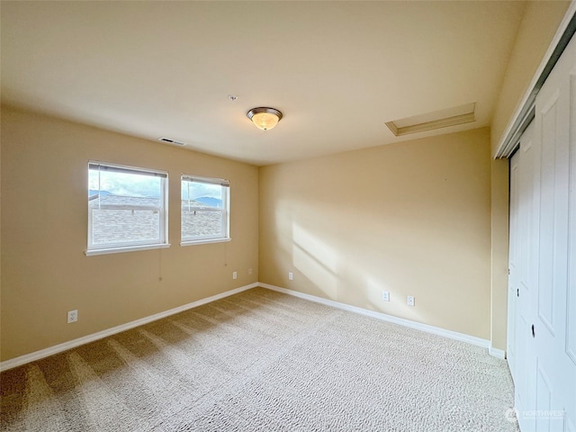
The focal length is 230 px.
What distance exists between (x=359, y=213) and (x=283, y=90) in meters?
2.18

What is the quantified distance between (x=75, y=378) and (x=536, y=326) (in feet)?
10.9

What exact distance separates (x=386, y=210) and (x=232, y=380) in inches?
105

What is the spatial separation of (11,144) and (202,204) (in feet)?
6.88

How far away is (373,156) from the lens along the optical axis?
333 centimetres

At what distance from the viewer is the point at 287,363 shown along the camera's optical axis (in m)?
2.28

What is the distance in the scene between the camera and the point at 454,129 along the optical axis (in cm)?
266

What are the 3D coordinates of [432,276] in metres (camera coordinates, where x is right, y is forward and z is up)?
(1.79, 2.91, -0.75)

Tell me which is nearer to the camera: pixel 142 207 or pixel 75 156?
pixel 75 156

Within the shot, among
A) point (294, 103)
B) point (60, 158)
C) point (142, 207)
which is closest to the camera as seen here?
point (294, 103)

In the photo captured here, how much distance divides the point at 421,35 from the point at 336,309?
336 cm

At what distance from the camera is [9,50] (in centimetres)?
140

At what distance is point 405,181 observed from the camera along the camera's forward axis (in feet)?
10.1

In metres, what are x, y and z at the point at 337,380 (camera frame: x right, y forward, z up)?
(0.43, 2.04, -1.43)

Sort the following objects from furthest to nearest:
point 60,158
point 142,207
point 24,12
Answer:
point 142,207
point 60,158
point 24,12

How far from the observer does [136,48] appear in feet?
4.57

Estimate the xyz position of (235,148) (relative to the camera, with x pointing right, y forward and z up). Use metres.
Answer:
(-0.78, 3.49, 1.00)

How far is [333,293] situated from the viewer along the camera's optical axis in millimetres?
3742

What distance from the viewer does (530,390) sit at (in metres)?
1.31

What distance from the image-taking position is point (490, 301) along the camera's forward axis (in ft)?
8.27

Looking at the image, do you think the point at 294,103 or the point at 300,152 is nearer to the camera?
the point at 294,103

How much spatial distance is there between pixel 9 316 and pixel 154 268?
1290mm

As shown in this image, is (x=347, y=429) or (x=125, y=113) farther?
(x=125, y=113)
